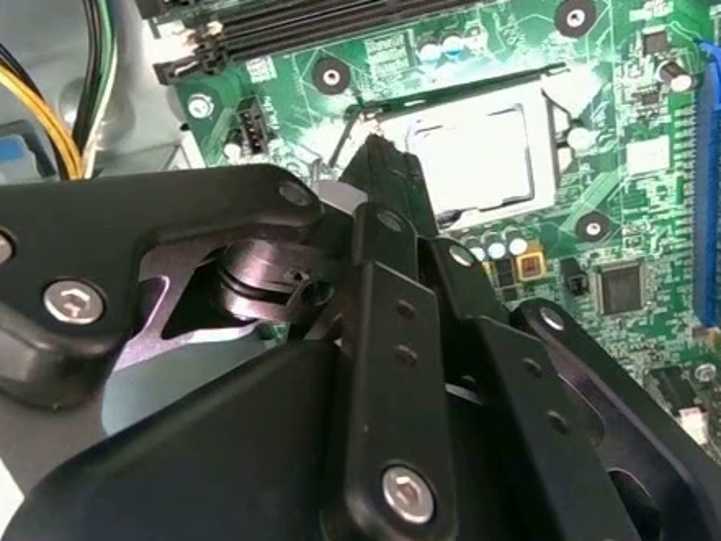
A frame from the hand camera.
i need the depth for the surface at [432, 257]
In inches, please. 4.9
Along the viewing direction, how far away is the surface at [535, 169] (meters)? 0.214
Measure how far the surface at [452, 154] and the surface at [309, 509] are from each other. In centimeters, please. 15.9
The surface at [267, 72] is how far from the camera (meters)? 0.199
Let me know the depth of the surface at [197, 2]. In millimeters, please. 176
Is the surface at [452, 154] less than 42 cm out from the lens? yes
